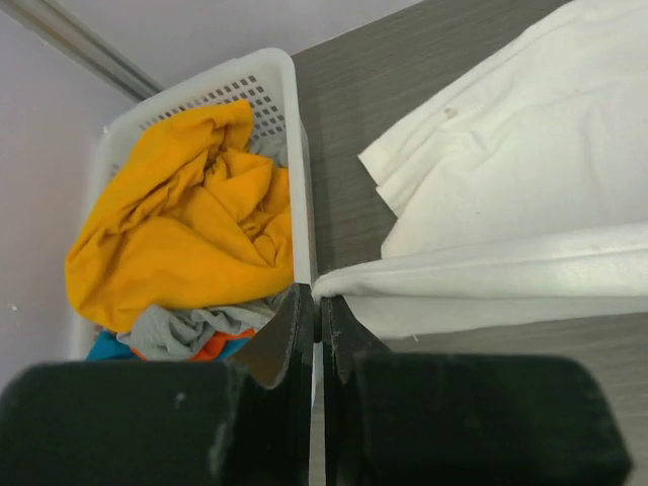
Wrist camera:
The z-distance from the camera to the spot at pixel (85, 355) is 38.7 cm.
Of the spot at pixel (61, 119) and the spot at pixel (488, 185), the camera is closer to the spot at pixel (488, 185).
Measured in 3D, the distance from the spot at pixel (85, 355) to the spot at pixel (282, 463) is 40.3 cm.
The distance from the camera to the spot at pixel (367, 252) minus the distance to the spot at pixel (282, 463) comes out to 33.4 cm.
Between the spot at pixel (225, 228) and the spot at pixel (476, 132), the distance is 24.7 cm.
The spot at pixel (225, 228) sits 32.7 cm from the camera.
